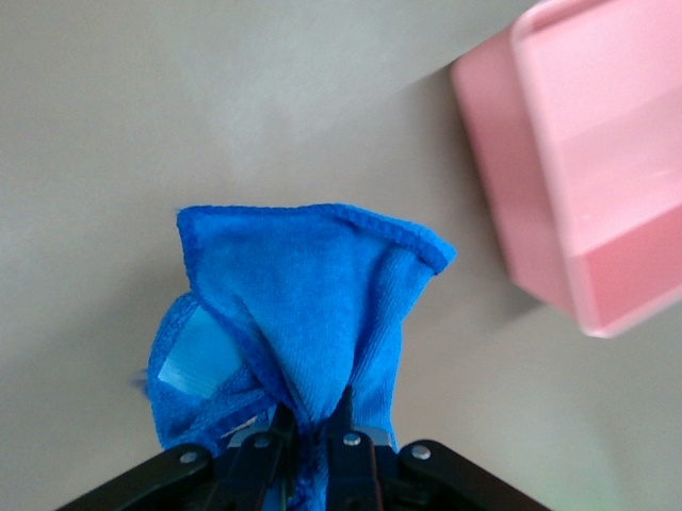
Input: From where the camera is, is pixel [244, 282] the more distant one compared to pixel [180, 72]?
Output: nope
Input: Find the depth of pixel [513, 133]. Roughly is fine. Tell me briefly.
Output: Somewhere near 0.30 m.
Input: Compute the depth of pixel [61, 113] in camera coordinates. Roughly is fine. Tell me briefly.
Output: It's roughly 0.28 m from the lens.
